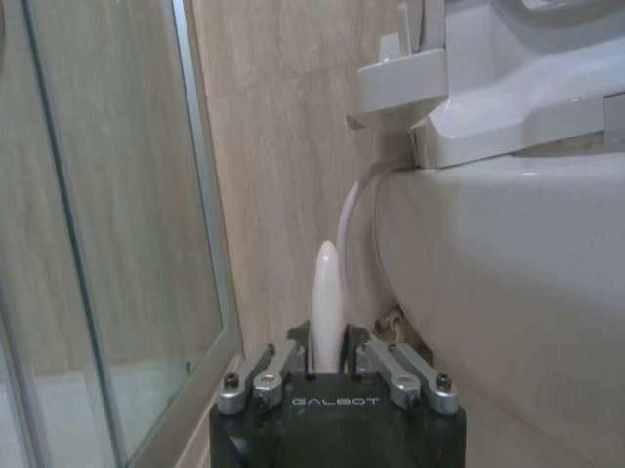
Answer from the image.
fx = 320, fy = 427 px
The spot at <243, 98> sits 0.644 m from the camera.
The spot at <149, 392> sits 0.498 m from the camera.
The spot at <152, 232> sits 0.570 m from the camera.
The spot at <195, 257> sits 0.646 m from the camera.
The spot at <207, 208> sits 0.659 m from the camera.
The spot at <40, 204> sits 0.722 m from the camera.
